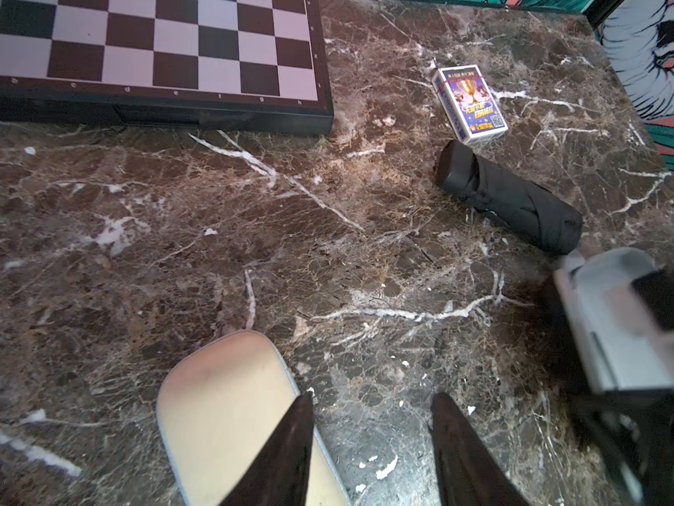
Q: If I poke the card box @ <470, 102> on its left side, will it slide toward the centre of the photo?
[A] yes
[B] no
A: B
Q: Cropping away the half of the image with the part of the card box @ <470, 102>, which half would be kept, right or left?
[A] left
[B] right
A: A
